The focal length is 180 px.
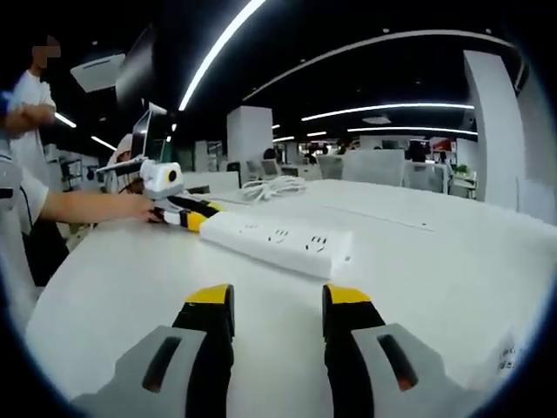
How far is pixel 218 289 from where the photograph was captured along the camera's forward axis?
10.3cm

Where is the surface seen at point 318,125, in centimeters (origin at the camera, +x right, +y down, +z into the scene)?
(125.0, -261.7, 530.0)

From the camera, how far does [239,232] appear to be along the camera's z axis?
23.0 cm

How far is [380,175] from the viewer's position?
0.975m

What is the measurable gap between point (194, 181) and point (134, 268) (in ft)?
7.116

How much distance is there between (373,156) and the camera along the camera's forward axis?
3.323 feet

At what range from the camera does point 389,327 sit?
0.057 m

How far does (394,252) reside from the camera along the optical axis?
202 millimetres

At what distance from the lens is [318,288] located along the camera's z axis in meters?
0.156

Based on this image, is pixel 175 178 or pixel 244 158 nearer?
pixel 175 178

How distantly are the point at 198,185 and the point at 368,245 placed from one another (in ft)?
7.194

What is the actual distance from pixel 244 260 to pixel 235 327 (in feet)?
0.338

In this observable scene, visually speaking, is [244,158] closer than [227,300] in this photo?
No

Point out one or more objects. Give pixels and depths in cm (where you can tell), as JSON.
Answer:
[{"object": "person", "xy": [26, 113]}, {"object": "charger", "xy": [271, 187], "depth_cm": 56.3}, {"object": "strip", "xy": [278, 239], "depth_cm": 20.2}]

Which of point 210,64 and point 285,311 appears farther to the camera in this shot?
point 210,64

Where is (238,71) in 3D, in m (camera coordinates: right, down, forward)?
(-0.801, -2.798, 2.944)

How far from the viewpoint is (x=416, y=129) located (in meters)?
4.146

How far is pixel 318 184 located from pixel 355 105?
4686mm
